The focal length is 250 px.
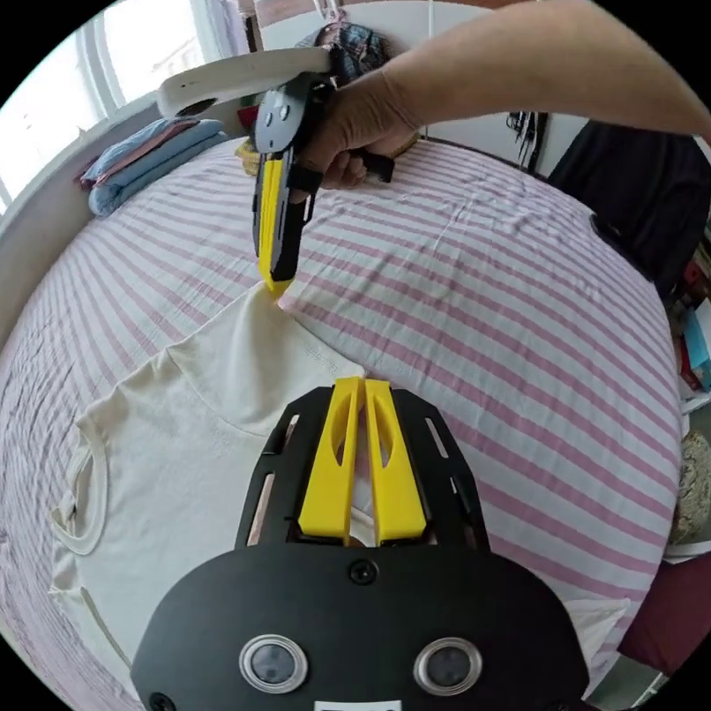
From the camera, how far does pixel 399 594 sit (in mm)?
37

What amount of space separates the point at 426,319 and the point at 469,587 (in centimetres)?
26.2

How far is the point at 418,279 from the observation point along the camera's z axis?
0.304 metres

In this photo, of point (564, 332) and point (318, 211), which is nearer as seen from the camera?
point (564, 332)

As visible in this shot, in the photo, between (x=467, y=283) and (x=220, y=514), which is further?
(x=467, y=283)

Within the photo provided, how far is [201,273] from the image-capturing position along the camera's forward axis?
34.8cm

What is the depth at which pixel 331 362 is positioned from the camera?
260mm

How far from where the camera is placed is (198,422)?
0.226 metres

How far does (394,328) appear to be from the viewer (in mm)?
273

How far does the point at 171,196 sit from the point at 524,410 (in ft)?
3.093

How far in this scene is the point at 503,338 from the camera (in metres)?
0.260

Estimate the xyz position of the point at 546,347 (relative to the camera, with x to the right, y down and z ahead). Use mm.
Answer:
(233, -15, 253)

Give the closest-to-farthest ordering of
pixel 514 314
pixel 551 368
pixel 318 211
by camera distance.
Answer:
pixel 551 368 < pixel 514 314 < pixel 318 211

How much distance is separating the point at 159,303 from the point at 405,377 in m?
0.389

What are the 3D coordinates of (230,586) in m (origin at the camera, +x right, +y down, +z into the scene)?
(-0.029, 0.051, 0.036)

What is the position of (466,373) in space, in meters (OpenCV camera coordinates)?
(0.116, 0.017, 0.245)

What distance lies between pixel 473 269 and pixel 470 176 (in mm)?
321

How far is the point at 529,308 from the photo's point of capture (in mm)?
277

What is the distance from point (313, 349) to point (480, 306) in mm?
205

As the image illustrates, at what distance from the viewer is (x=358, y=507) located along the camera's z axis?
0.598 feet

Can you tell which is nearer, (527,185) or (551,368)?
(551,368)

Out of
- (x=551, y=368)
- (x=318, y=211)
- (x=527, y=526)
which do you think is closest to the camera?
(x=527, y=526)

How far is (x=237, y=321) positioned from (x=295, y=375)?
10.9 cm
